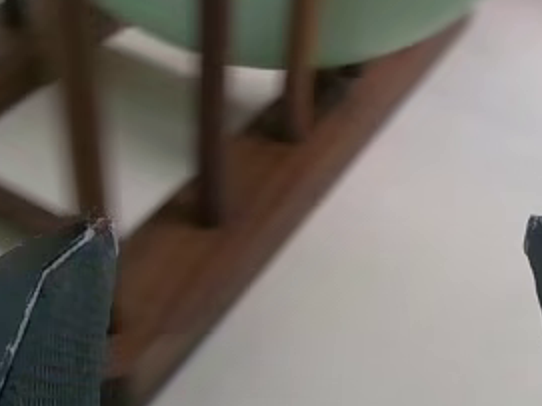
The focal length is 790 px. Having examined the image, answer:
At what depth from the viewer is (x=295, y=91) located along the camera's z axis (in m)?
0.203

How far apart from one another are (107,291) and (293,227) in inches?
4.58

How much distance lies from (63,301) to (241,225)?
0.111 meters

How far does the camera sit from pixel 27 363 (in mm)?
71

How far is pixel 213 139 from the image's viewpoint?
0.179 metres

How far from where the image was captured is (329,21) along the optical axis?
0.197m

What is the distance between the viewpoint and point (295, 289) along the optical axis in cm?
20.9

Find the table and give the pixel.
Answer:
(471, 353)

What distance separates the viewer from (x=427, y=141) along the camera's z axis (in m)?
0.257

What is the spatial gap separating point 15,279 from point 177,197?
0.393 feet

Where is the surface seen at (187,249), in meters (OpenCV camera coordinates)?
(-0.020, 0.011, 0.186)

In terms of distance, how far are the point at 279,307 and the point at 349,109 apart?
0.063m

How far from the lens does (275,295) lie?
0.207 m

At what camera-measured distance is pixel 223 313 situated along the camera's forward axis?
19.6cm

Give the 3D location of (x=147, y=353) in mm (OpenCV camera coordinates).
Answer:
(-25, 30, 161)
